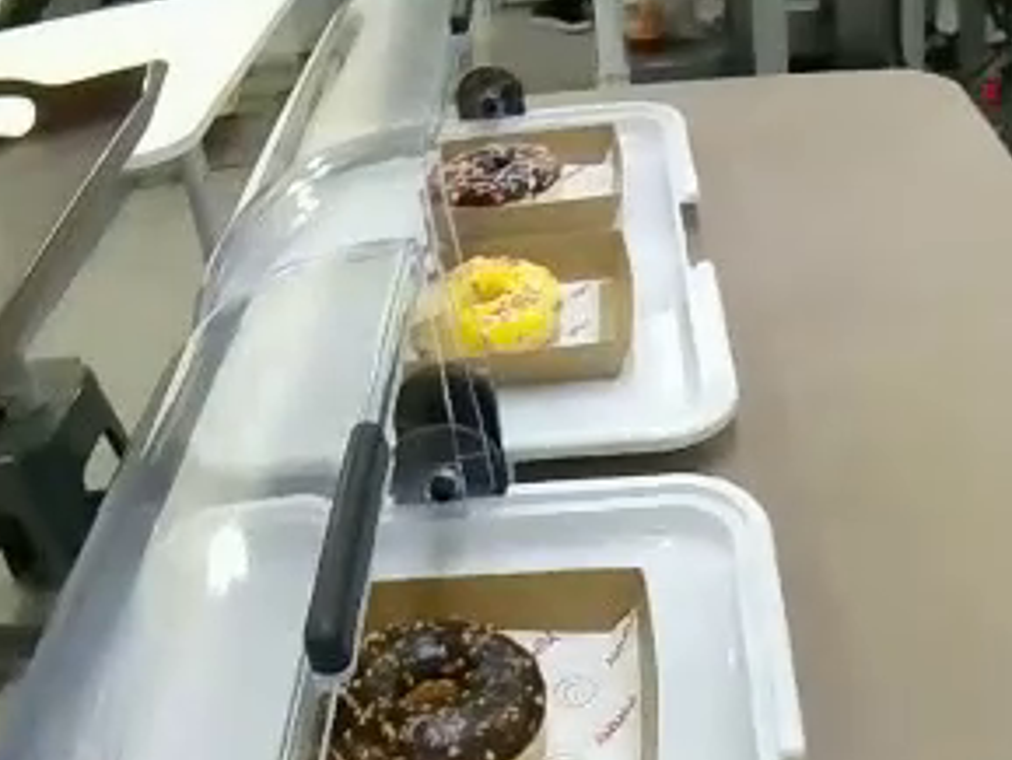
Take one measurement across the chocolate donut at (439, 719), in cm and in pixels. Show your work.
Actual size ≈ 8.5 cm
Edges: (337, 714), (544, 714)
Size in the image = 544 − 337 = 207 px
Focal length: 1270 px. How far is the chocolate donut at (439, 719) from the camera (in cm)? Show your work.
Distance from the camera = focal length × actual size / size in the image = 1270 × 8.5 / 207 = 52.1 cm
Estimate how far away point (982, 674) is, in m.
0.53
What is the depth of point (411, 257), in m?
0.52
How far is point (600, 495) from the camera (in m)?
0.61
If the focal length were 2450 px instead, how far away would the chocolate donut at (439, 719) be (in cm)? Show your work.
Distance from the camera = focal length × actual size / size in the image = 2450 × 8.5 / 207 = 100.6 cm
